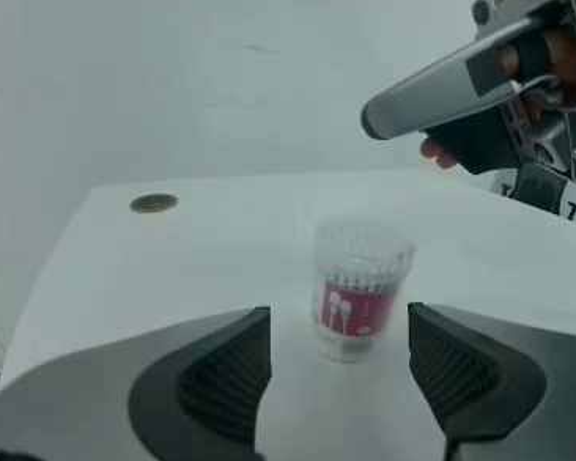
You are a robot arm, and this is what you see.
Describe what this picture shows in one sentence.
A gripper with two black fingers is positioned around a clear container of cotton swabs on a white table, while a hand holds a grey and black device at the upper right.
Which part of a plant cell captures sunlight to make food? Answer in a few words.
The chloroplast
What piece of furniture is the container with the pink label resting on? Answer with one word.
Table
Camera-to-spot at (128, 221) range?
Depth: 282 mm.
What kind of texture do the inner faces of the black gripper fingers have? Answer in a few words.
Ridged, with fine grooves
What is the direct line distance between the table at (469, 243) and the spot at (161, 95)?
About 715 mm, straight-line.
